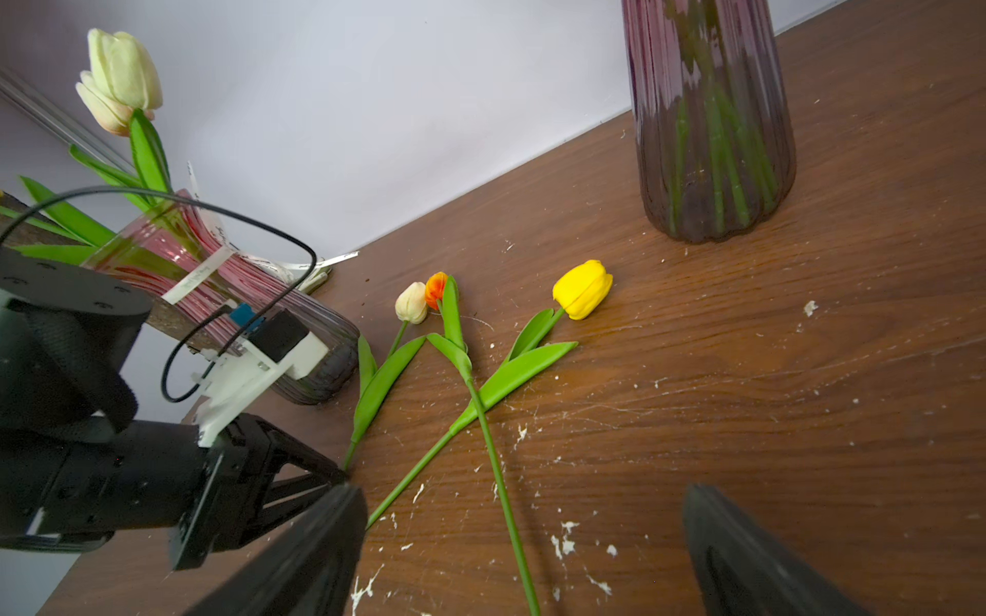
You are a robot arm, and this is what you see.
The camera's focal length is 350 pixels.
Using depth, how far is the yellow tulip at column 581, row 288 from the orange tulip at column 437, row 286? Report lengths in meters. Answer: The distance is about 0.179 m.
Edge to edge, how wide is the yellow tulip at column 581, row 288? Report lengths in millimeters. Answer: 43 mm wide.
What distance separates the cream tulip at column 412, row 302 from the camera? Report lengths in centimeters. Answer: The depth is 38.5 cm.
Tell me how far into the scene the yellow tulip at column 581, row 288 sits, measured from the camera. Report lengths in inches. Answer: Its depth is about 10.1 in.
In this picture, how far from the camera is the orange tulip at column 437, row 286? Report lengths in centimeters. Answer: The orange tulip at column 437, row 286 sits about 37.9 cm away.
